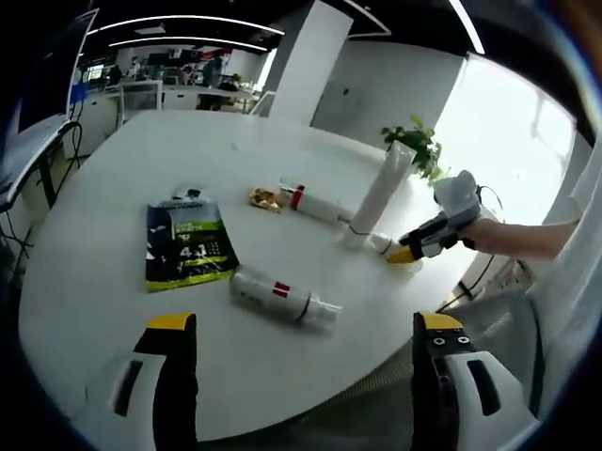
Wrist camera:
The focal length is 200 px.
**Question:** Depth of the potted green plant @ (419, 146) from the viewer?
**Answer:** roughly 85.6 centimeters

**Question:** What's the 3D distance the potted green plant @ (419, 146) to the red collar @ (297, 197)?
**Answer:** roughly 86.6 centimeters

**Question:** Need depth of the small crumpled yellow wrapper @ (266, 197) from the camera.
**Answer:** roughly 36.1 centimeters

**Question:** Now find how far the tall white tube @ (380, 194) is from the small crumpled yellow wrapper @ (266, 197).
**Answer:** roughly 20.0 centimeters

